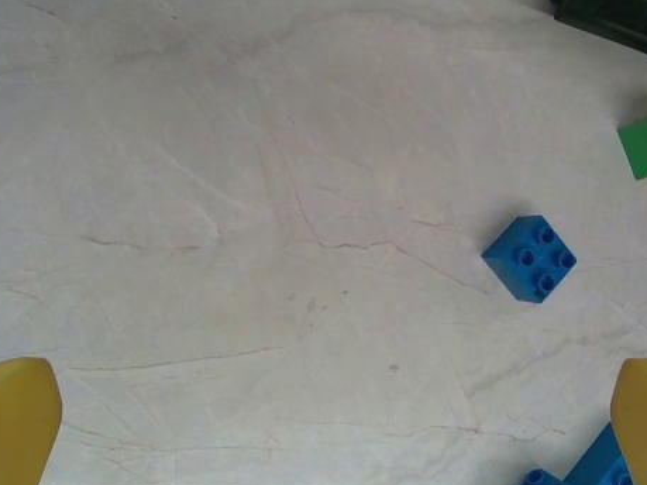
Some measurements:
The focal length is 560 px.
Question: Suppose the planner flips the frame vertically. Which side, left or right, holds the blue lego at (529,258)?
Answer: Right

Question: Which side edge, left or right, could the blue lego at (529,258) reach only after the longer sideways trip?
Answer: Left

